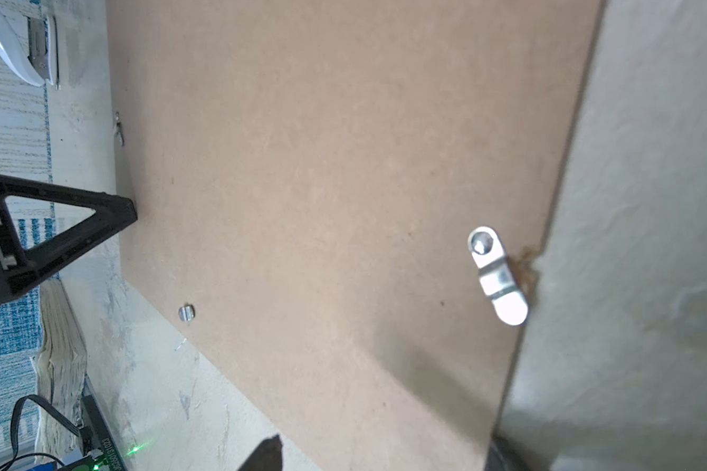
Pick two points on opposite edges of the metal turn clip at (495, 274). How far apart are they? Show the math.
True size ≈ 2.5 cm
Endpoints: (476, 229), (518, 325)
Size in pixels = sqrt((518 - 476)^2 + (325 - 229)^2) = 105 px
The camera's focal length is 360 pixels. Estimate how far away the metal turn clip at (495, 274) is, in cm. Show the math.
Distance from the camera = focal length * true size / size in pixels = 360 * 2.5 / 105 = 8.6 cm
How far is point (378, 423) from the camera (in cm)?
12.4
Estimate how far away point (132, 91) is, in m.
0.23
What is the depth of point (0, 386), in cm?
56.0
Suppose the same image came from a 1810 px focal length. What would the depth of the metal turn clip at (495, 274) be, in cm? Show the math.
Distance from the camera = focal length * true size / size in pixels = 1810 * 2.5 / 105 = 43.1 cm
